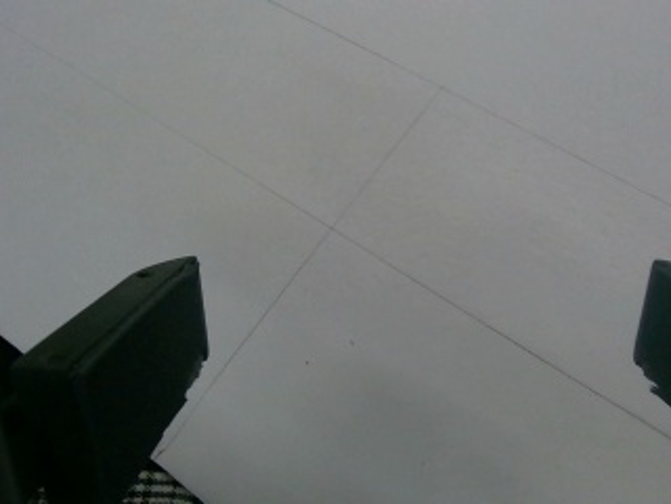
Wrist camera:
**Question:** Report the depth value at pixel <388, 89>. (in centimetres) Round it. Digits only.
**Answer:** 23

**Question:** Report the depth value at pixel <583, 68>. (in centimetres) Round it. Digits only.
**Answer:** 22

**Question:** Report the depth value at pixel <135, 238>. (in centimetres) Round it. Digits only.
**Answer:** 21

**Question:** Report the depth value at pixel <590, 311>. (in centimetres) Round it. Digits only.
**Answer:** 18

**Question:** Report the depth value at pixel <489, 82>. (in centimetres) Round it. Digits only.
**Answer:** 22

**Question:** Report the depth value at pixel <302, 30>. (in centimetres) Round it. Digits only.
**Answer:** 24

